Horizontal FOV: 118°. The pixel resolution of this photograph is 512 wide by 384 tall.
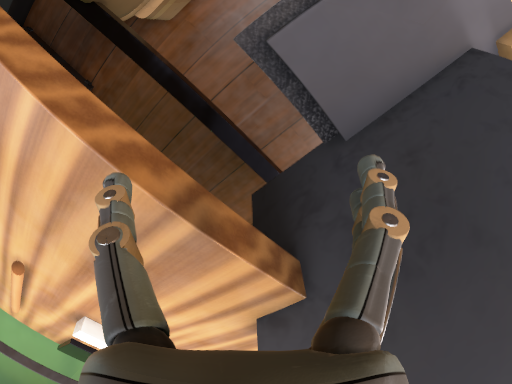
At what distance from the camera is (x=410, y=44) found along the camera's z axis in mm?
258

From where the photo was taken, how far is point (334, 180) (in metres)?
0.318

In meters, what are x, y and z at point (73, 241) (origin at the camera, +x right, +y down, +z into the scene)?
(-0.164, 0.045, 0.179)

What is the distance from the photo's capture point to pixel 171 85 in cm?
43.8

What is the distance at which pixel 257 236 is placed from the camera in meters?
0.233

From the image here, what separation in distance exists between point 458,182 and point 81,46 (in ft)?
3.711

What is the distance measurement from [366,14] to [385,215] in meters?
0.305

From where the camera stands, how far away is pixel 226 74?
80.1 cm

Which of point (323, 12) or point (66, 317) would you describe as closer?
point (323, 12)

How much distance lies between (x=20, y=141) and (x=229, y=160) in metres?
0.900

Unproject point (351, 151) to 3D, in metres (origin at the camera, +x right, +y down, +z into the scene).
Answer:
(0.134, -0.057, 0.328)

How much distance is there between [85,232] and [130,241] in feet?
0.455

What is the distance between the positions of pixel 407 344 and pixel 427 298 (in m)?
0.039

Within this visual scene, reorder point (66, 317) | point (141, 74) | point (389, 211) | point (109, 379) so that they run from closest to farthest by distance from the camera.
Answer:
point (109, 379), point (389, 211), point (66, 317), point (141, 74)

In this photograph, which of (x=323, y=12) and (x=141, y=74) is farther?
(x=141, y=74)

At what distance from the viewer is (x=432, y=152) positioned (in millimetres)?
224

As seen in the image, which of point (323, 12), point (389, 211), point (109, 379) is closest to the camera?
point (109, 379)

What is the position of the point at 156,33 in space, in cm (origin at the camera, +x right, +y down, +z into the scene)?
(-34.4, -54.8, 69.0)

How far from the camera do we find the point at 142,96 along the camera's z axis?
32.47 inches

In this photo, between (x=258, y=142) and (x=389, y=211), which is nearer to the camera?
(x=389, y=211)

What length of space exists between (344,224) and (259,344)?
0.162 m

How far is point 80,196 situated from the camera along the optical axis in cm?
15.0

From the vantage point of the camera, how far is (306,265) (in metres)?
0.264
